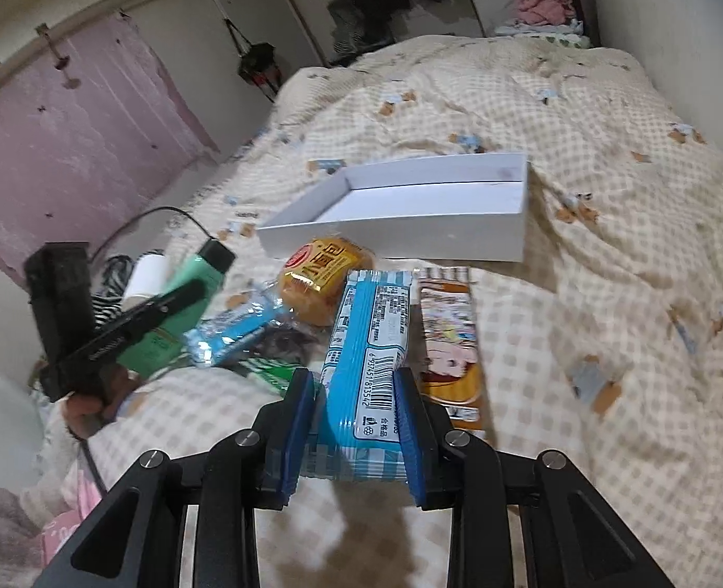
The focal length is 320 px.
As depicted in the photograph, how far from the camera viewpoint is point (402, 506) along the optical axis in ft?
0.368

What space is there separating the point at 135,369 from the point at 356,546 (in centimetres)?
23.2

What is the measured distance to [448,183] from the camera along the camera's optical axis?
0.391 meters

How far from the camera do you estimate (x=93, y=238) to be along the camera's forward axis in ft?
3.895

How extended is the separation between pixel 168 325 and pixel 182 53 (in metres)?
2.117

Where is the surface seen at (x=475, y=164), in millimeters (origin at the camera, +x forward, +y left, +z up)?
(362, -143, 161)

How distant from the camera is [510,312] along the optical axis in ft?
0.614

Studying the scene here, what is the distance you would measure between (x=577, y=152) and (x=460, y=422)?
338 mm

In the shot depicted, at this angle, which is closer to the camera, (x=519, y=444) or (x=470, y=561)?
(x=470, y=561)

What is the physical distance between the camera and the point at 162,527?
0.047 meters

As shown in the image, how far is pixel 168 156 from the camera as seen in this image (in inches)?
57.80

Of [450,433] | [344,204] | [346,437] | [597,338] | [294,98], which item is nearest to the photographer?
[450,433]

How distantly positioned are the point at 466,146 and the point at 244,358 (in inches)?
15.49

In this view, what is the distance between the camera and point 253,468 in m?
0.071

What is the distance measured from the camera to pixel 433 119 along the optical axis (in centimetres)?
44.7

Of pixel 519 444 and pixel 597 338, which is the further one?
pixel 597 338

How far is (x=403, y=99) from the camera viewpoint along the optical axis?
0.521m

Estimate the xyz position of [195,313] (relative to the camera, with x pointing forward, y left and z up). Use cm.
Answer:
(24.6, 13.8, -1.6)

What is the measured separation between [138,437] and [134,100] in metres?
1.910

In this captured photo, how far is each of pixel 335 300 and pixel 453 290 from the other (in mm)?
78

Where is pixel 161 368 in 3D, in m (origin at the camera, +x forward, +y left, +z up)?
(0.235, 0.172, -0.064)

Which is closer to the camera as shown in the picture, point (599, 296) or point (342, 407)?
point (342, 407)

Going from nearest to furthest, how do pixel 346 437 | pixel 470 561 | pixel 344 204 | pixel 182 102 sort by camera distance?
pixel 470 561 < pixel 346 437 < pixel 344 204 < pixel 182 102
